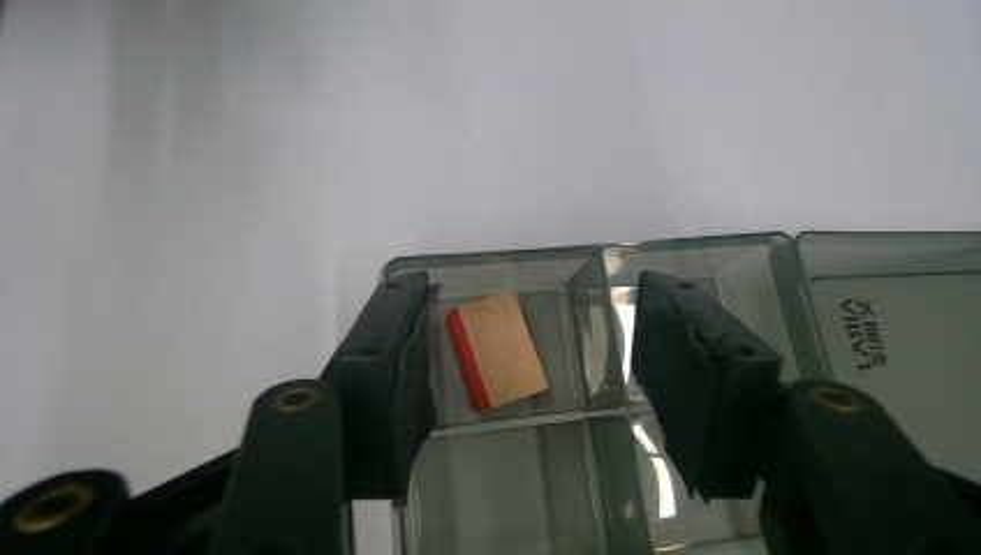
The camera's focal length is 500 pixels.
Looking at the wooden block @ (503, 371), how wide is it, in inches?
0.9
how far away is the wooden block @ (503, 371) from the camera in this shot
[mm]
162
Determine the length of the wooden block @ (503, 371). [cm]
3.4
